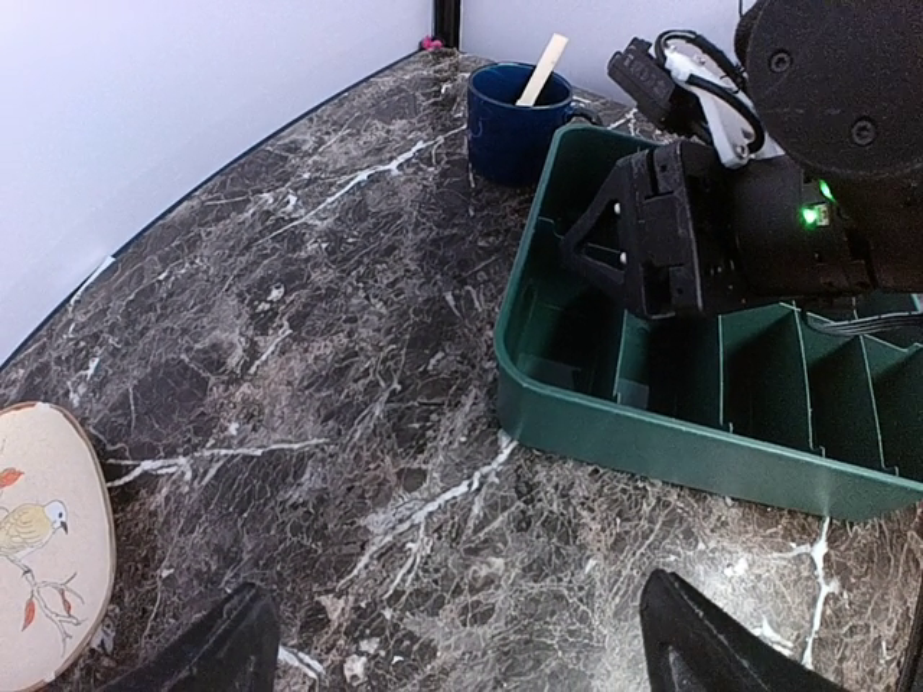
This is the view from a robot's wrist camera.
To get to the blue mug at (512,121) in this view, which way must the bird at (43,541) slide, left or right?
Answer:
right
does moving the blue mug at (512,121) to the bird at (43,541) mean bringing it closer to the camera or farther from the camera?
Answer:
closer
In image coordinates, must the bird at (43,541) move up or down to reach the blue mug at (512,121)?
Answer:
up
